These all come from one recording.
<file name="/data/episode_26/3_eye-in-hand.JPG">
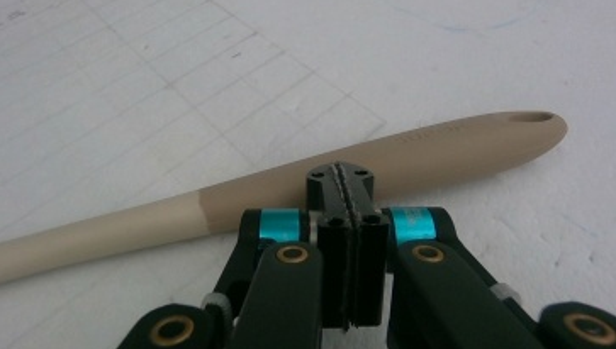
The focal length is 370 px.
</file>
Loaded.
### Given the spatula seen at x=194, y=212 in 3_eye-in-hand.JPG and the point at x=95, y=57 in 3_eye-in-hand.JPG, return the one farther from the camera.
The point at x=95, y=57 in 3_eye-in-hand.JPG.

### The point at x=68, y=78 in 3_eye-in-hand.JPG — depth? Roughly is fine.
6 inches.

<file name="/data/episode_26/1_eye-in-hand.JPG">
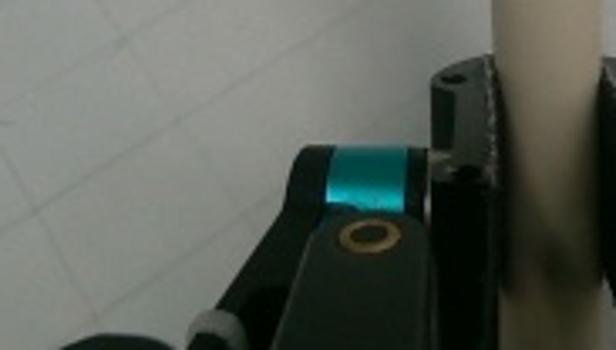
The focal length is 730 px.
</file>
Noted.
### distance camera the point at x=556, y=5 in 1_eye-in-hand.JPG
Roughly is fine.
3 inches.

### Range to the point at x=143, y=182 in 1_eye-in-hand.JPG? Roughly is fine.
5 inches.

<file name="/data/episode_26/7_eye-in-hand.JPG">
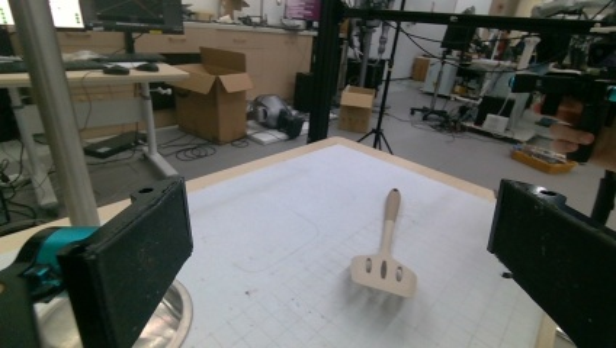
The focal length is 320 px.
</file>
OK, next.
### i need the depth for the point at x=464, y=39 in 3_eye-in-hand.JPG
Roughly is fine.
6 inches.

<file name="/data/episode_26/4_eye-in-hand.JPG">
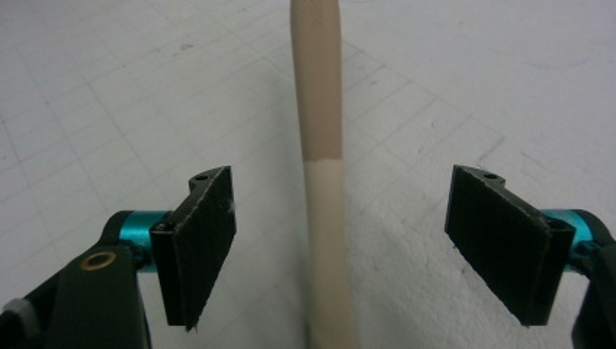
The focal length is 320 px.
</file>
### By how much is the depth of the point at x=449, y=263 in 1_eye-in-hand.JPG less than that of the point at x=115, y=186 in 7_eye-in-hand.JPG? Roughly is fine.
65 inches.

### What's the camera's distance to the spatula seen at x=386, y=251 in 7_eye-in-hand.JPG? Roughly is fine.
17 inches.

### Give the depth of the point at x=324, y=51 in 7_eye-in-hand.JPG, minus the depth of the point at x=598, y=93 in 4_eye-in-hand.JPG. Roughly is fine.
55 inches.

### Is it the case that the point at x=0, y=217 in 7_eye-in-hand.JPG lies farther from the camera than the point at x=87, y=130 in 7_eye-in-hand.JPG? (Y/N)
N.

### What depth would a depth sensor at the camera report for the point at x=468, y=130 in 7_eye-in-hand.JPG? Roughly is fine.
137 inches.

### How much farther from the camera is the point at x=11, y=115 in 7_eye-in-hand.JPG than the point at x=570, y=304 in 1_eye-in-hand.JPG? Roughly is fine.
74 inches.

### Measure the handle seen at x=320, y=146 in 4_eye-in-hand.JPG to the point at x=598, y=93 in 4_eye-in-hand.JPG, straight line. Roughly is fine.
6 inches.

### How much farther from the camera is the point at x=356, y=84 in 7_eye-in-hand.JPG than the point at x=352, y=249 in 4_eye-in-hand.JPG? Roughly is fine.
143 inches.

